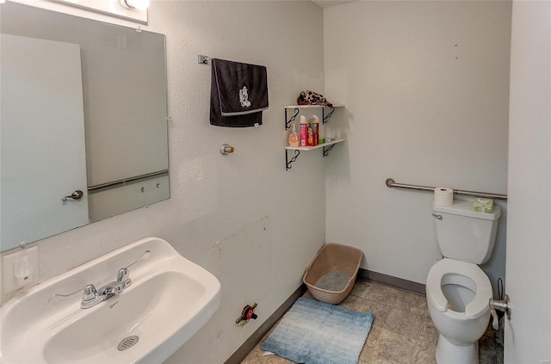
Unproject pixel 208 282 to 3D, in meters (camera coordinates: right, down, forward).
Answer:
(-0.25, 0.38, 1.21)

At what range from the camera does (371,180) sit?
2.63 meters

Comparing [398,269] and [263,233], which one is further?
[398,269]

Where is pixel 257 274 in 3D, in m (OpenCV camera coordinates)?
(-0.11, 0.58, 2.05)

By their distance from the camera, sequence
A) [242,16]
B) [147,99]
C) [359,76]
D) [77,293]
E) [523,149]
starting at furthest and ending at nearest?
[359,76] > [242,16] > [147,99] > [77,293] > [523,149]

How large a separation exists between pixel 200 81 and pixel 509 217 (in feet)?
4.36

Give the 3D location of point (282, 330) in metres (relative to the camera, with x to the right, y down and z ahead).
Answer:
(0.05, 1.01, 2.19)

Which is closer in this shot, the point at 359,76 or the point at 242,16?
the point at 242,16

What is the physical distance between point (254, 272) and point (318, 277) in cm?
93

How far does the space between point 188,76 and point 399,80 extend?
1.61m

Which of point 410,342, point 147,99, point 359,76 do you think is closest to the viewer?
point 147,99

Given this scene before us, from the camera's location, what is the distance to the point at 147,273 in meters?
1.31

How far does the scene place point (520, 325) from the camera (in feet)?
2.45

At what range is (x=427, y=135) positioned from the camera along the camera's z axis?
92.6 inches

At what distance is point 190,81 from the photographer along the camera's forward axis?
1.48 metres

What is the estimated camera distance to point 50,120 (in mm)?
1050

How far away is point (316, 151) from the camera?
2619mm

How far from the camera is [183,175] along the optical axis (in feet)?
4.91

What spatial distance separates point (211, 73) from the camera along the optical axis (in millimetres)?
1560

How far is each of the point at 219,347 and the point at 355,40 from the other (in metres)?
2.32

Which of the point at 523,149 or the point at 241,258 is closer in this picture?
the point at 523,149

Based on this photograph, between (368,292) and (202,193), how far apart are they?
1.75m

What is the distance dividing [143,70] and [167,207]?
58cm
